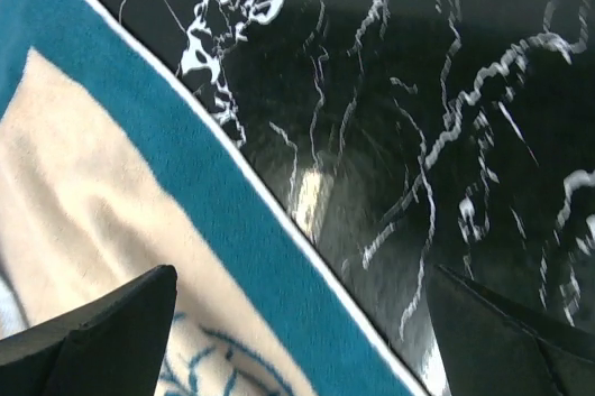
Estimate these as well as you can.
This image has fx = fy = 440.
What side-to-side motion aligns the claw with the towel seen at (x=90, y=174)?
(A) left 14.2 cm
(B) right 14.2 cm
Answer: (A)
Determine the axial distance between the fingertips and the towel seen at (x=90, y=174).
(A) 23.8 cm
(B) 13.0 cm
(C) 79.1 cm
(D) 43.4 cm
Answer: (B)
